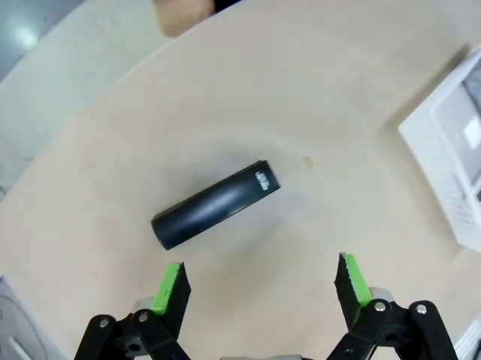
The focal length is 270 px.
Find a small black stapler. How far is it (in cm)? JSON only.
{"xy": [214, 206], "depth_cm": 21.2}
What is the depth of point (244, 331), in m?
0.26
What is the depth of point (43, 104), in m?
1.08
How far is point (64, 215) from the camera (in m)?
0.24
